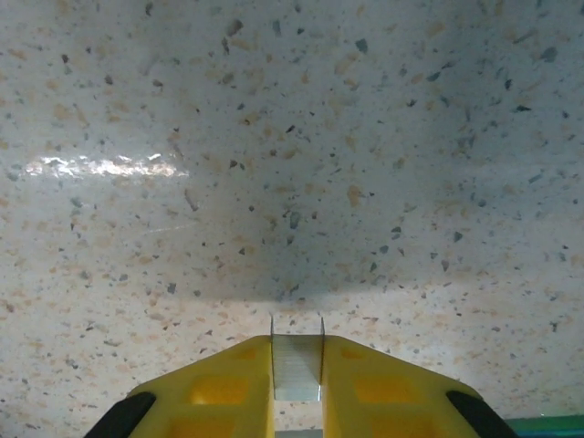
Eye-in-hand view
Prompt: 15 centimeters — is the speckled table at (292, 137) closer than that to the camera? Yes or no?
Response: Yes.

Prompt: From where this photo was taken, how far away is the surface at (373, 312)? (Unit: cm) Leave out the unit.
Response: 11.3

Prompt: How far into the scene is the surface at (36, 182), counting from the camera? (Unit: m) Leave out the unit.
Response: 0.083

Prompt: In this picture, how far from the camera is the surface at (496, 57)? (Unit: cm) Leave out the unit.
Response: 7.5

